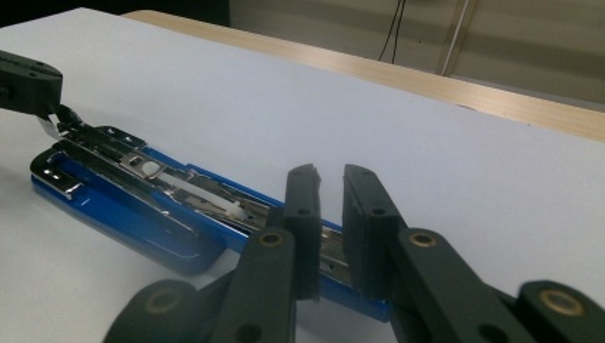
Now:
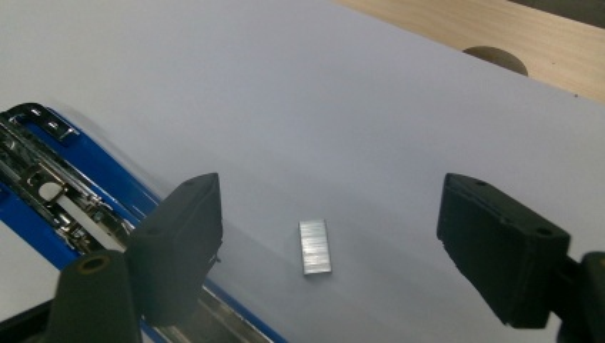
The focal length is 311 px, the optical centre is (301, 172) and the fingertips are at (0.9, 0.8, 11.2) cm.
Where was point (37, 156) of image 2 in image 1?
[131, 148]
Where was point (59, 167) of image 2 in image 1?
[153, 156]
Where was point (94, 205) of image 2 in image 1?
[194, 176]
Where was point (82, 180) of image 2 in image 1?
[171, 165]
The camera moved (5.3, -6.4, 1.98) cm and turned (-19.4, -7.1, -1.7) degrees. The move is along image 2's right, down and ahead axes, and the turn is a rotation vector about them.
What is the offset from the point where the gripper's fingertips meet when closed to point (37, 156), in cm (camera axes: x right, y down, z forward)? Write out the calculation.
In image 1: (131, 148)
Lens distortion: small
With the camera's turn undone = (131, 148) rotated by (19.4, 7.1, 1.7) degrees = (168, 35)
Shift in x = 168 - 37 = 131 px
Pixels from centre = 168 - 301 = -133 px
Depth = (focal length × move right - pixels from centre × move ahead) / shift = (311 × 5.3 - (-133) × 1.98) / 131 = (1648.3 - (-263.34)) / 131 = 1911.64 / 131 = 14.6 cm
Right of the camera = (x - centre x) × depth / focal length = (37 - 301) × 14.6 / 311 = -12.4 cm
Down from the camera = (y - centre y) × depth / focal length = (156 - 172) × 14.6 / 311 = -0.8 cm
From the fingertips = (right, down, depth) - fingertips = (-12.4, -0.8, 14.6) - (0.9, 0.8, 11.2) = (-13.3, -1.6, 3.4) cm
Between the fingers? no
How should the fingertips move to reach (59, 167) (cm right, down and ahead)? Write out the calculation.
In image 1: (153, 156)
Lens distortion: small
With the camera's turn undone = (153, 156) rotated by (19.4, 7.1, 1.7) degrees = (191, 44)
Shift in x = 191 - 59 = 132 px
Pixels from centre = 191 - 301 = -110 px
Depth = (focal length × move right - pixels from centre × move ahead) / shift = (311 × 5.3 - (-110) × 1.98) / 132 = (1648.3 - (-217.8)) / 132 = 1866.1 / 132 = 14.1 cm
Right of the camera ≈ -11.1 cm
Down from the camera ≈ -0.2 cm
From the fingertips = (right, down, depth) - fingertips = (-11.1, -0.2, 14.1) - (0.9, 0.8, 11.2) = (-12.0, -1.0, 2.9) cm
Between the fingers? no
